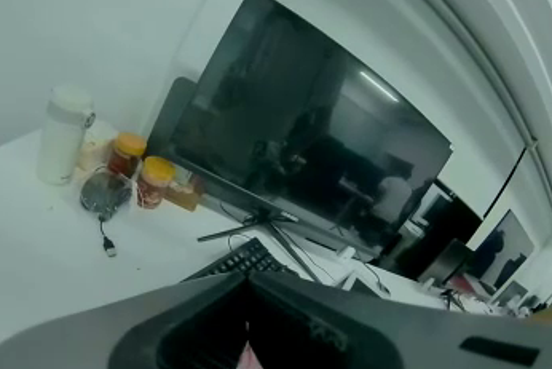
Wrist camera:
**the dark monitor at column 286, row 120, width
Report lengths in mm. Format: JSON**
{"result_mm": 377}

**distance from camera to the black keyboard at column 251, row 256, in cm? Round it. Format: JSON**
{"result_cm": 46}

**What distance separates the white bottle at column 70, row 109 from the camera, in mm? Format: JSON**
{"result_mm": 323}

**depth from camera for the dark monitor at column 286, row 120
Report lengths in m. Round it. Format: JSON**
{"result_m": 0.46}

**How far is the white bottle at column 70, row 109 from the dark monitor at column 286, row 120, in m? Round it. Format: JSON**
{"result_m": 0.38}

